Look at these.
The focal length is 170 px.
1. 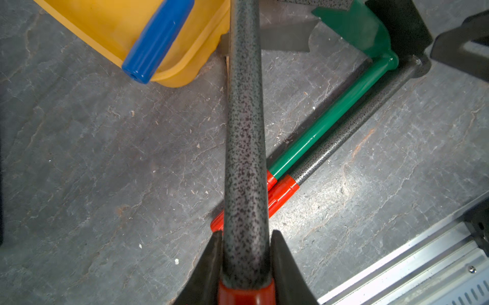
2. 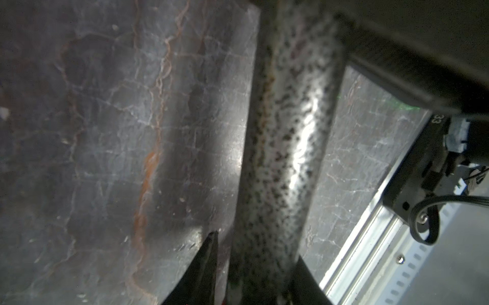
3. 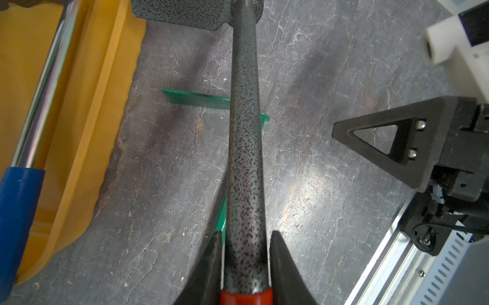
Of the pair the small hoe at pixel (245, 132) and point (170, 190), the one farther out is point (170, 190).
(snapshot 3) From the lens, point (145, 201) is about 9.6 inches away.
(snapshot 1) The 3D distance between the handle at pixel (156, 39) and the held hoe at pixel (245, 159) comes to 6.7 inches.
